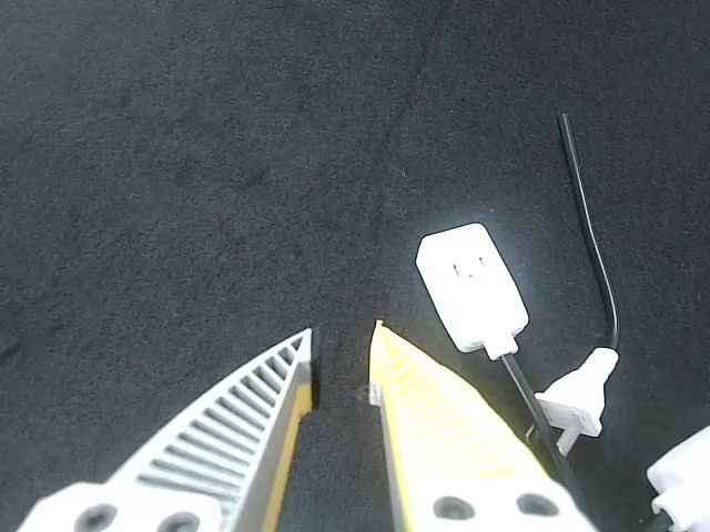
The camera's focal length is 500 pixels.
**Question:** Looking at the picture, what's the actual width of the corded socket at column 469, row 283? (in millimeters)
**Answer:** The real width of the corded socket at column 469, row 283 is roughly 33 millimetres.

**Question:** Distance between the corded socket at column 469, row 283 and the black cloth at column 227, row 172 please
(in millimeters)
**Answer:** In the real scene, the corded socket at column 469, row 283 and the black cloth at column 227, row 172 are separated by 130 millimetres, point to point.

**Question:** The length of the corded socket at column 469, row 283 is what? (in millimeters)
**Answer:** In real life, the corded socket at column 469, row 283 is about 55 millimetres long.

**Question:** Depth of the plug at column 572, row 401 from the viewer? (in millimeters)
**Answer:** The plug at column 572, row 401 lies at roughly 185 millimetres from the camera.

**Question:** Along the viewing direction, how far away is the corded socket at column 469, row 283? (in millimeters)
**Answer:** The corded socket at column 469, row 283 lies at roughly 204 millimetres from the camera.

